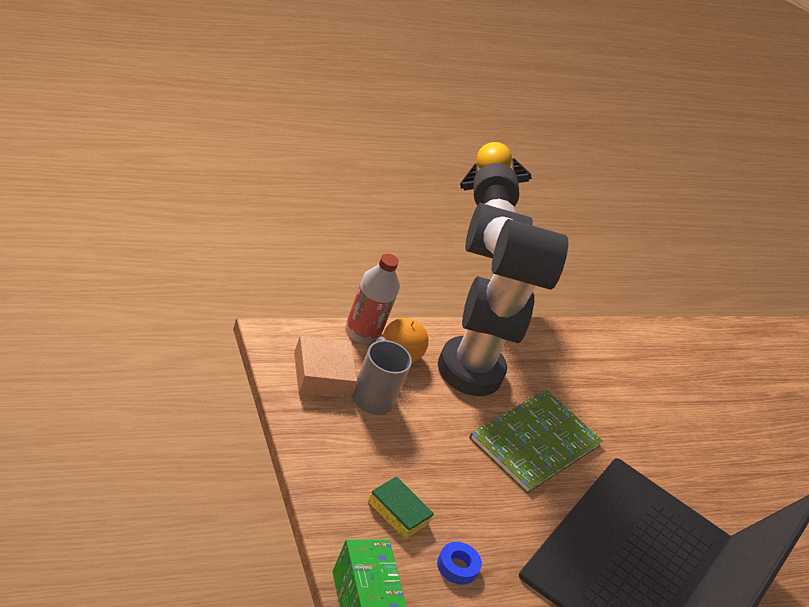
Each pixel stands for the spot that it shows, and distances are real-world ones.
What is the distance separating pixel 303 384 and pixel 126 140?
1528mm

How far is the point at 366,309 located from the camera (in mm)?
2424

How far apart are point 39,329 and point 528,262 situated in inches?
51.58

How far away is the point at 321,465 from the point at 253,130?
1763mm

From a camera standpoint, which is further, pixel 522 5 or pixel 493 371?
pixel 522 5

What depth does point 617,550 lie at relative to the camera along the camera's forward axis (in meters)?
2.28

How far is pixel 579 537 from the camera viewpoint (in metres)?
2.28

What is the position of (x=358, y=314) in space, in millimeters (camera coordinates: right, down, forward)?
(-77, 19, 2440)

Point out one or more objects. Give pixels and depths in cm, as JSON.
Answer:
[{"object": "box", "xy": [325, 367], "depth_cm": 234.5}, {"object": "bottle", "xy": [374, 301], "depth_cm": 240.9}]

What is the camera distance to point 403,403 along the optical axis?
2.40 meters

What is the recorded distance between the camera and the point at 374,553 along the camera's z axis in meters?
2.05

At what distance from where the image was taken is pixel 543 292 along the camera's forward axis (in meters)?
3.70

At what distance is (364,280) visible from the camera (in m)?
2.41

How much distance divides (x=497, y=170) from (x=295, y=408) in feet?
2.15

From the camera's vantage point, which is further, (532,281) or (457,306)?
(457,306)

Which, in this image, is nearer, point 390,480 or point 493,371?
point 390,480

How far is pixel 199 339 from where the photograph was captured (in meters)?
3.22

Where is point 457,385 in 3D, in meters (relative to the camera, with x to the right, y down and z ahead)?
(0.089, 0.137, 2.446)
